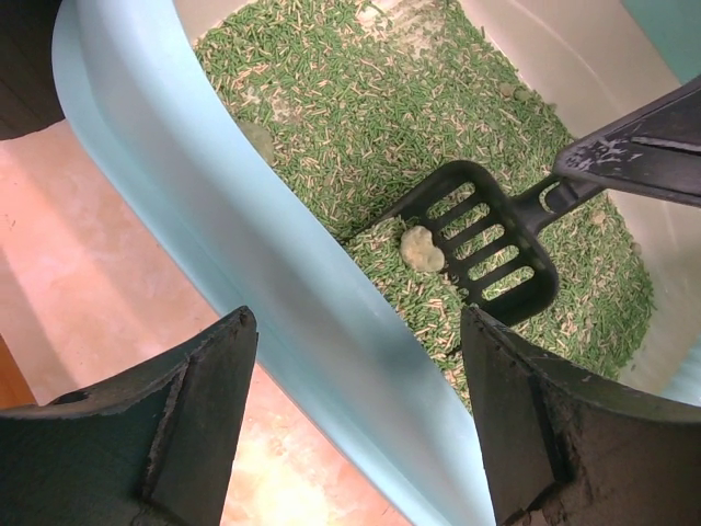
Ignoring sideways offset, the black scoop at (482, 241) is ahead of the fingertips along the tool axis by 10 centimetres.
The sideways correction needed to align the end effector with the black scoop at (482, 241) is 8 centimetres to the right.
